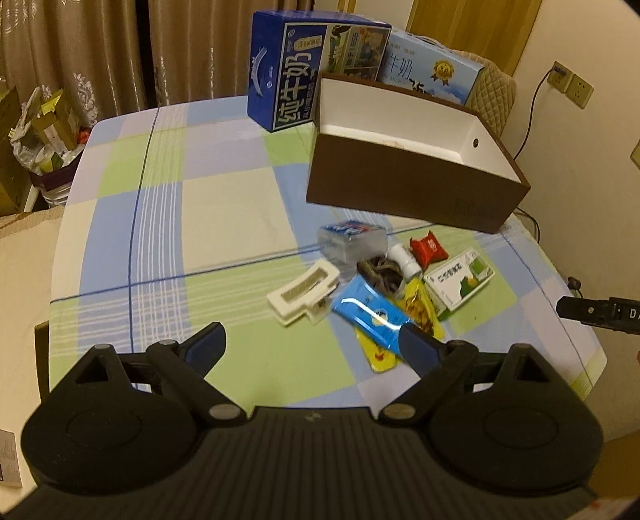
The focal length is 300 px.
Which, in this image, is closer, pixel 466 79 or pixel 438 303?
pixel 438 303

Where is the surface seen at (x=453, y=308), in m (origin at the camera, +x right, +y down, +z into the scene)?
(0.167, 0.064, 0.323)

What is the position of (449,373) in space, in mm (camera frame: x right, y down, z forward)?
(40, 35, 75)

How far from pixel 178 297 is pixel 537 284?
54.7cm

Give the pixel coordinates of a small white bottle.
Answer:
(404, 256)

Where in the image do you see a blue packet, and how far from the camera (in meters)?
(370,314), 0.315 meters

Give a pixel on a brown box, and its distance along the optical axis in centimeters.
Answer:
(412, 192), 40.2 centimeters

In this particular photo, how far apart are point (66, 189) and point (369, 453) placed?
113.0 centimetres

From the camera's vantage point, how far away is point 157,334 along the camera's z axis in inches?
11.24

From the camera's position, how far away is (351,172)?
382 millimetres

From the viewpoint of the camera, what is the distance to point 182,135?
1.638 ft

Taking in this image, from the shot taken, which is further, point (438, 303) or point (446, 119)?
point (446, 119)

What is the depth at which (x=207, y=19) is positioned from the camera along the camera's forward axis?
101.7cm

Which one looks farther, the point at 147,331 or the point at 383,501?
the point at 147,331

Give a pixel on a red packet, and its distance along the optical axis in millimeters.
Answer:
(428, 249), 384 millimeters

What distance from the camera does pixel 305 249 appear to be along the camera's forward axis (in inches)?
15.15

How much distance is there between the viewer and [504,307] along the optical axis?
1.212ft

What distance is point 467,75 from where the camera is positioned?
48.8 centimetres

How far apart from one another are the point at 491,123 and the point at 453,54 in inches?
17.62

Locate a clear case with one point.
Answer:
(352, 240)

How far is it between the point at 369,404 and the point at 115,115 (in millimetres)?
1686

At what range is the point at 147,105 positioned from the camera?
1248 mm

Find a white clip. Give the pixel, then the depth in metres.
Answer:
(304, 290), 0.329 metres
